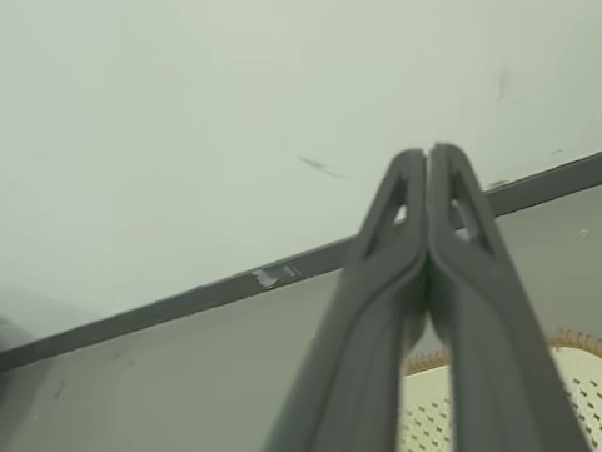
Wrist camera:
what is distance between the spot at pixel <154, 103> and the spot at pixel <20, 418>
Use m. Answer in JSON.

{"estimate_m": 0.667}

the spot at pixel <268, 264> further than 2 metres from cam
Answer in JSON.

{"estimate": false}

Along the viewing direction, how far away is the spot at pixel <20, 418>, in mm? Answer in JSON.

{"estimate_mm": 1143}

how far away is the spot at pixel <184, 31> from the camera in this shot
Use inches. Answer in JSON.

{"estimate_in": 26.2}

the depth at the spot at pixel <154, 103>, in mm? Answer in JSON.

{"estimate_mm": 750}

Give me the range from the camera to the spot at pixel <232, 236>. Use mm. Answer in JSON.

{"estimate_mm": 900}

